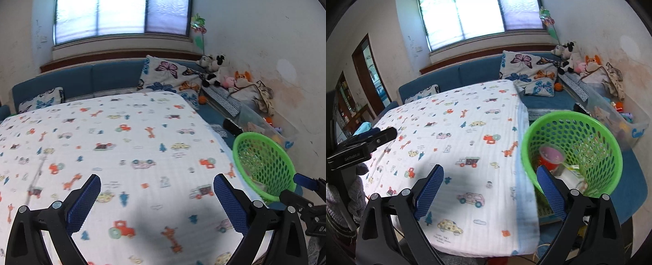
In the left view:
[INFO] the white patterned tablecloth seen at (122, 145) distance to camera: 35 cm
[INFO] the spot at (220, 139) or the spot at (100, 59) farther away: the spot at (100, 59)
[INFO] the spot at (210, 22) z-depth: 125 cm
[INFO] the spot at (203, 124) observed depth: 45 cm
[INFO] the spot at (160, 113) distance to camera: 49 cm
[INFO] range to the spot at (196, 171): 30 cm
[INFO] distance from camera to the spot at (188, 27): 170 cm
